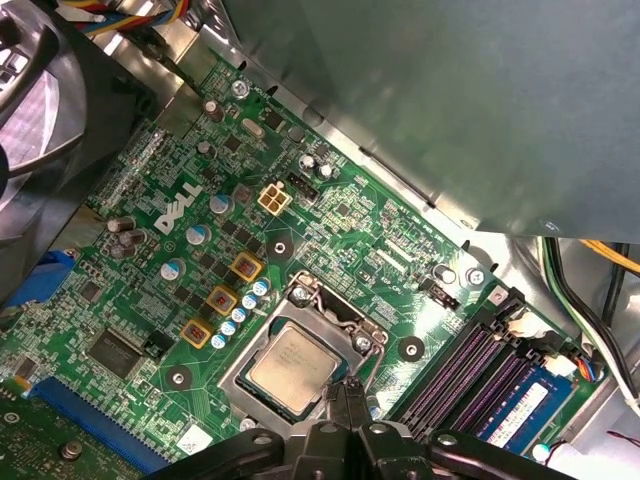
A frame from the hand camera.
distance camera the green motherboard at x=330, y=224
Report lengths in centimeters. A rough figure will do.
18 cm

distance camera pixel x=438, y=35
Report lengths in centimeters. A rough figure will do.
7 cm

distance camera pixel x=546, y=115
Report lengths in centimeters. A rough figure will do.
7 cm

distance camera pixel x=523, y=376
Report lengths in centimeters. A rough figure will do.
17 cm

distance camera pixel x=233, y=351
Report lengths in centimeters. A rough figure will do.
18 cm

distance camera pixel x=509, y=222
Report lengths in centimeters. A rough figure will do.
13 cm

